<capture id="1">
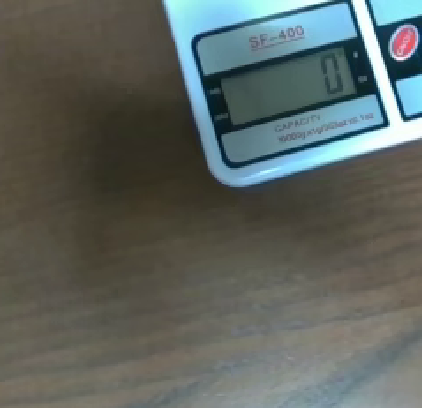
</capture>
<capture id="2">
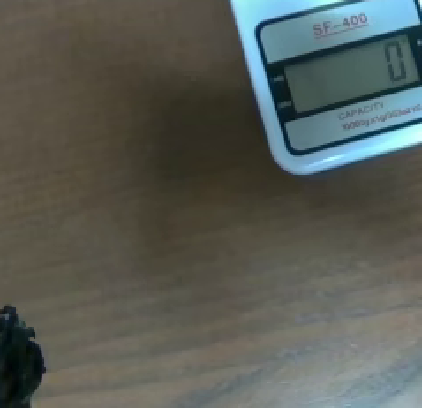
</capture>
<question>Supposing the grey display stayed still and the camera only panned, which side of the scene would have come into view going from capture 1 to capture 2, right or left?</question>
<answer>left</answer>
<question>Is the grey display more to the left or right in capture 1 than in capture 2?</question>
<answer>left</answer>
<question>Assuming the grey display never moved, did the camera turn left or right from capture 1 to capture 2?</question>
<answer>left</answer>
